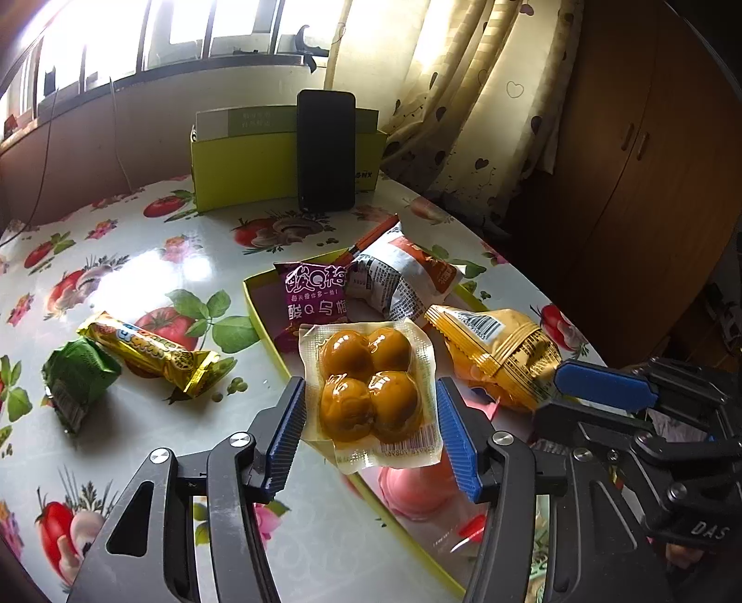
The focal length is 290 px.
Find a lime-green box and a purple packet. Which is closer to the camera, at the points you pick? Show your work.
Lime-green box: pixel (243, 151), depth ~ 27.8 cm
Purple packet: pixel (313, 287), depth ~ 18.2 cm
Depths: 18.2 < 27.8
Closer: purple packet
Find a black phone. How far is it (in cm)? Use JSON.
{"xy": [325, 114], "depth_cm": 28.3}
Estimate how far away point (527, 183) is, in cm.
78.5
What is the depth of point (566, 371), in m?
0.115
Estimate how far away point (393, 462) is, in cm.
10.7
